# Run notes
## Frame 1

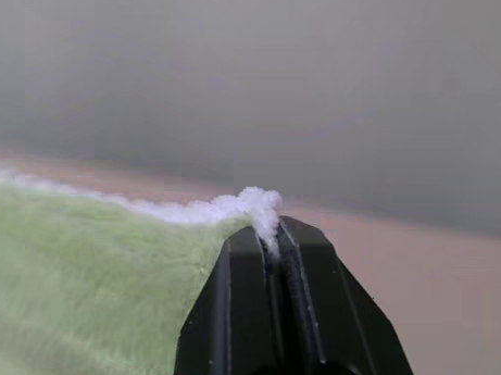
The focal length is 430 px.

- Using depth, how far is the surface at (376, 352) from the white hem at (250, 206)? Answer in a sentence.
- A string stretched from the surface at (376, 352) to the white hem at (250, 206) would measure 4.7 centimetres.
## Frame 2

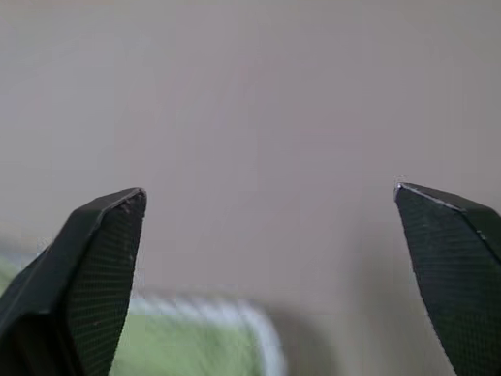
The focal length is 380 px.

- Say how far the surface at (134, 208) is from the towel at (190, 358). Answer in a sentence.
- As the crow flies, the surface at (134, 208) to the towel at (190, 358) is 6.9 centimetres.
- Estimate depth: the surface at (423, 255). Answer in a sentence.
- From the viewpoint of this photo, the surface at (423, 255) is 8.9 centimetres away.
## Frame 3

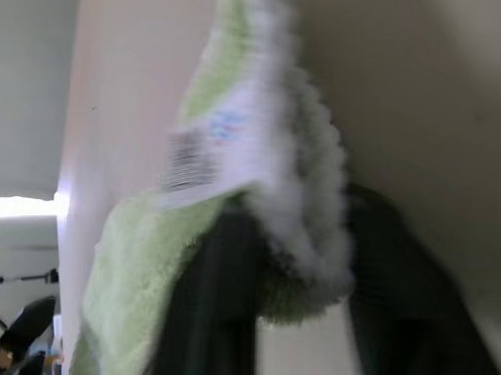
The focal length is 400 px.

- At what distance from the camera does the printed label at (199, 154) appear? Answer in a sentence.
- From where the picture was taken, the printed label at (199, 154) is about 13.3 centimetres away.
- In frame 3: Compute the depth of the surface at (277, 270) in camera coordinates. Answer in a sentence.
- The surface at (277, 270) lies at roughly 7.1 centimetres from the camera.
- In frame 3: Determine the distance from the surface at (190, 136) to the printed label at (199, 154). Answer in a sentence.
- Going straight from the surface at (190, 136) to the printed label at (199, 154) covers 1.2 centimetres.
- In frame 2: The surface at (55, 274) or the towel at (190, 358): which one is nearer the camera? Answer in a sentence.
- Of the surface at (55, 274) and the towel at (190, 358), nearest the camera position is the surface at (55, 274).
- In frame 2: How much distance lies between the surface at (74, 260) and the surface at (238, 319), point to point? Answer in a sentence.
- The surface at (74, 260) and the surface at (238, 319) are 8.8 centimetres apart.
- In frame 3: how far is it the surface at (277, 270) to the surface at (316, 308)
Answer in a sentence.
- Between the surface at (277, 270) and the surface at (316, 308), the distance is 1.1 centimetres.
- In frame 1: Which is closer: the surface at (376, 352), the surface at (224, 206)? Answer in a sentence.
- Of the surface at (376, 352) and the surface at (224, 206), the shallower in depth is the surface at (376, 352).
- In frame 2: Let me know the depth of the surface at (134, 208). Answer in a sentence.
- The photo places the surface at (134, 208) at a depth of 9.1 centimetres.
